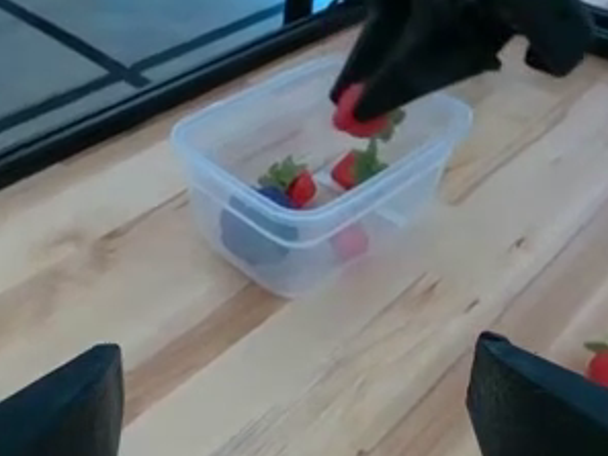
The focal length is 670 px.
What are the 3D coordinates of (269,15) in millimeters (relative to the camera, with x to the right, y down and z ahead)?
(-160, -907, 2867)

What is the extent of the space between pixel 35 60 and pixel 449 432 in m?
2.446

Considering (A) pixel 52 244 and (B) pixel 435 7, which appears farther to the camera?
(A) pixel 52 244

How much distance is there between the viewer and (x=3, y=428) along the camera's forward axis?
2.76 inches

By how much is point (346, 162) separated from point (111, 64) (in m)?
2.149

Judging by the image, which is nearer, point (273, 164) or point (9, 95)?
point (273, 164)

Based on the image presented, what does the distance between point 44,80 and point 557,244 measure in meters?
2.216

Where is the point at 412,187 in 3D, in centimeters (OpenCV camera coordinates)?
(6.6, -2.5, 42.5)

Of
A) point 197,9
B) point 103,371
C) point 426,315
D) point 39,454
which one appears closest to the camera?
point 39,454

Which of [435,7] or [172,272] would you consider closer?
[435,7]

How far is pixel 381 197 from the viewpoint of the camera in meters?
0.387

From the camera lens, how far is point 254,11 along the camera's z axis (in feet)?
9.496

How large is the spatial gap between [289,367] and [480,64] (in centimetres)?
19.4

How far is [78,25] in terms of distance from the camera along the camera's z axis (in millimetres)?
2668

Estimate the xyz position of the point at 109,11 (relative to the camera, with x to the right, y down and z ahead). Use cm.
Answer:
(-83.8, -92.8, 279.2)

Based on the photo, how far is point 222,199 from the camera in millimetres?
381

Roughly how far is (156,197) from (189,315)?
118 millimetres

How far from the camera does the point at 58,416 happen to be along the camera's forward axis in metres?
0.075

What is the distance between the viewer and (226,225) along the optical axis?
40.1 centimetres

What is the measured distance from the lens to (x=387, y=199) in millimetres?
397

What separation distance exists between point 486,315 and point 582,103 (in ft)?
0.995

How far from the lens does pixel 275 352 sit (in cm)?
38.3

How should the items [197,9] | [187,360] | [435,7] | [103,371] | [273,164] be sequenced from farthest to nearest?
[197,9], [273,164], [187,360], [435,7], [103,371]
